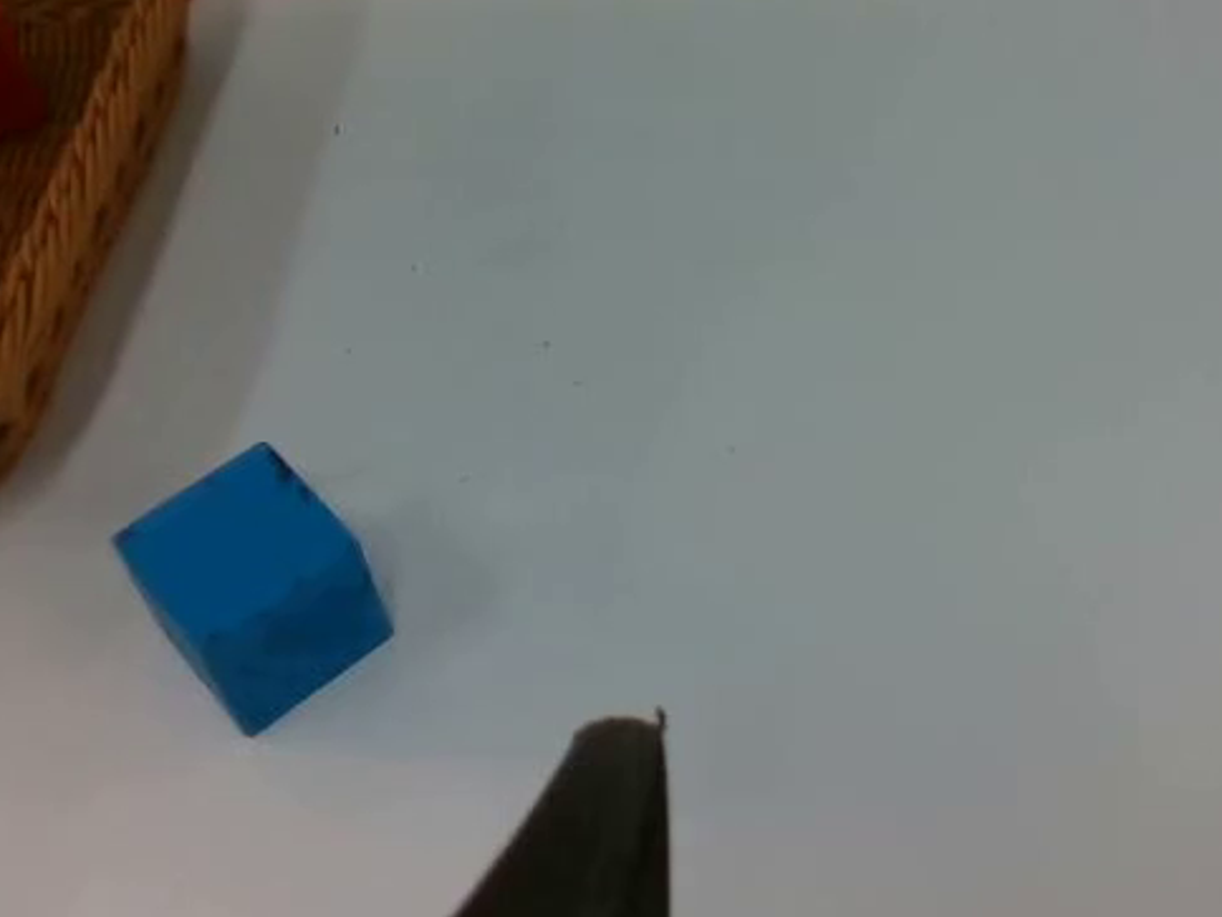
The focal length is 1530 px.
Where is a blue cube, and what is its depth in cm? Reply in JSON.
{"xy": [248, 569], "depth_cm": 41.1}
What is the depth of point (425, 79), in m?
0.62
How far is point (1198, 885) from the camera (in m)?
0.40
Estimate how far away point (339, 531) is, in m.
0.42
